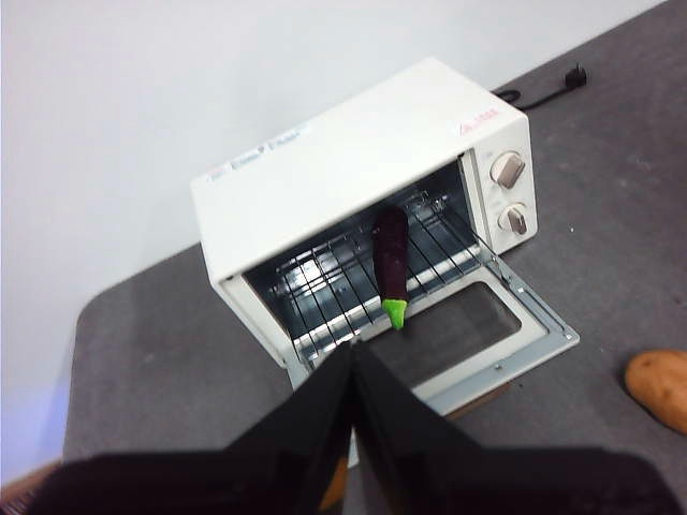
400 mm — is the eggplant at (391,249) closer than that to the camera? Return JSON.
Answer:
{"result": false}
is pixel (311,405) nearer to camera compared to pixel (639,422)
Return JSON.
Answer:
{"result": true}
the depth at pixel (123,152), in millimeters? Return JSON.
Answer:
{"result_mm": 759}
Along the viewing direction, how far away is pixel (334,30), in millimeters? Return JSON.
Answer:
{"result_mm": 758}
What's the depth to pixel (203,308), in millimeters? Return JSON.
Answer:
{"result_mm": 768}
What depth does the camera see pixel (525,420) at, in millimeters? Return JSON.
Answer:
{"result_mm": 499}
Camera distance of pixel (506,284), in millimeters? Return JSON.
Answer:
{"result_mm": 564}
